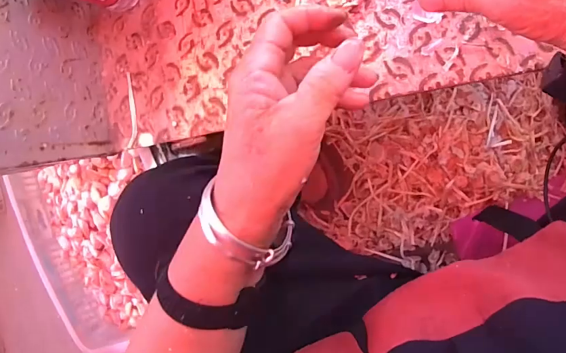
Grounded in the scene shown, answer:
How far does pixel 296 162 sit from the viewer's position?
8.07 inches

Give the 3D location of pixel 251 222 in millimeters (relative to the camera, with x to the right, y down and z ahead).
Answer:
(-17, 24, 221)

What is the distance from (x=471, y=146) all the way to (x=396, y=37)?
13.58 inches

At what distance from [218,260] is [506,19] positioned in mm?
219

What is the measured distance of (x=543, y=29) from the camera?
20.6cm

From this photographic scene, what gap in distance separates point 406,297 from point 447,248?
1.459 ft

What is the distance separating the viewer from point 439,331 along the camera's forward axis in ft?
0.904

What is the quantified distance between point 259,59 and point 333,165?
0.549 metres

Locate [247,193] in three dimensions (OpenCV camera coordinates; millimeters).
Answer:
(-18, 9, 215)

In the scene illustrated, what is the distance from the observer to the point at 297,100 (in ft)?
0.686

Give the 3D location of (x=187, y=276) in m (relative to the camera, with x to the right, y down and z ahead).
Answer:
(-0.058, 0.059, 0.237)

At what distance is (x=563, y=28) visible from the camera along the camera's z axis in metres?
0.200

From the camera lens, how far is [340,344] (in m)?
0.330

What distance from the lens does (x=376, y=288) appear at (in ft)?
1.437

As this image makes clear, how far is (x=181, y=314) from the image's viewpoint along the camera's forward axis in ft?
0.802

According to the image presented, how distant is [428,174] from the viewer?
0.670 m
